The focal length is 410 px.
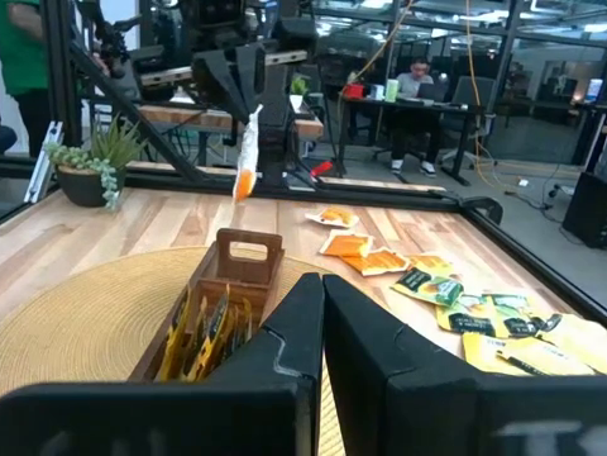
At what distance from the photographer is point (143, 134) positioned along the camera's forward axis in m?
0.692

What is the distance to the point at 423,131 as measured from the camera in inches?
159.34

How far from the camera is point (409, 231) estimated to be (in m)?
0.676

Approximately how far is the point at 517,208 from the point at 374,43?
207.7cm

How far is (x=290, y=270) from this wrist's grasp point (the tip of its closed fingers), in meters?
0.392

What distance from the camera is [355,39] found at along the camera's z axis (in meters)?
4.046

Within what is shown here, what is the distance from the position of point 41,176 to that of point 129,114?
172mm

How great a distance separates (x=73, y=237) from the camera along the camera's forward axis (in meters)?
0.519

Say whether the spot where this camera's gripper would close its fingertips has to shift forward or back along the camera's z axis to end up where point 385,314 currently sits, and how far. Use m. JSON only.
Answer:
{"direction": "back", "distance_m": 0.029}

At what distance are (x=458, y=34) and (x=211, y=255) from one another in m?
4.583

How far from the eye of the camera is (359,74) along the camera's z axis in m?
3.966

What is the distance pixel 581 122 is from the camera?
452.7cm

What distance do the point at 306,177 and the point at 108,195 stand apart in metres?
0.354

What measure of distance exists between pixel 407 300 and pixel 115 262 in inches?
13.32

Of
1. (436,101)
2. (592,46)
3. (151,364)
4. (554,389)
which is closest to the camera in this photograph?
(554,389)

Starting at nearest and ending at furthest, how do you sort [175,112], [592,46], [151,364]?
1. [151,364]
2. [175,112]
3. [592,46]

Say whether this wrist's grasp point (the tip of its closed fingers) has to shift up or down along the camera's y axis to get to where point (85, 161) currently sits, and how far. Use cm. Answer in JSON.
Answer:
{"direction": "up", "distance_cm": 11.6}

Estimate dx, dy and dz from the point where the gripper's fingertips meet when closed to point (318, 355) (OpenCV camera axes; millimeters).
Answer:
(-5, 2, -44)

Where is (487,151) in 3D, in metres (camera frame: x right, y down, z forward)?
(2.075, -0.867, 4.696)

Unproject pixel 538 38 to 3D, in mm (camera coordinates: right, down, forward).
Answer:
(2418, -1952, 4274)

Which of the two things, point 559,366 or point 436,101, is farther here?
point 436,101

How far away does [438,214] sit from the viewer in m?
0.772

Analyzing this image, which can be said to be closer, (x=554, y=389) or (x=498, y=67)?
(x=554, y=389)

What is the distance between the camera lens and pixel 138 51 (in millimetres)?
370

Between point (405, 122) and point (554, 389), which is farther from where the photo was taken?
point (405, 122)

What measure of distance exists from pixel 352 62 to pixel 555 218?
2.353m

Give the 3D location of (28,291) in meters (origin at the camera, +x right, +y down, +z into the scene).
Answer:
(-0.274, 0.064, 0.398)
